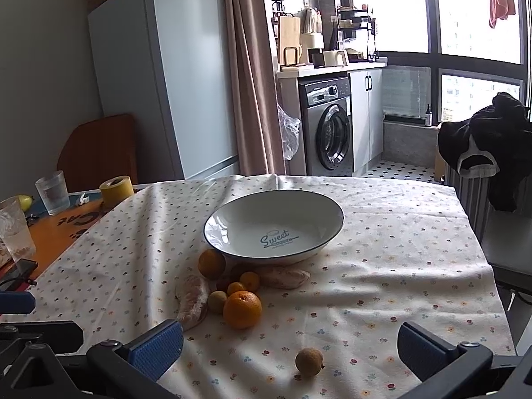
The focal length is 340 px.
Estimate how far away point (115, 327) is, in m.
0.374
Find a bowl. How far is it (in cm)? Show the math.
Position in the image: (235, 221)
Endpoints: (204, 233), (343, 221)
Span in pixels = √((343 - 204)² + (233 - 221)²) = 140 px
True span ≈ 20.4 cm
Depth = focal length × true span / span in pixels = 340 × 20.4 / 140 = 49.5 cm
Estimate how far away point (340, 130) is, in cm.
216.0
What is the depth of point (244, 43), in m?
1.256
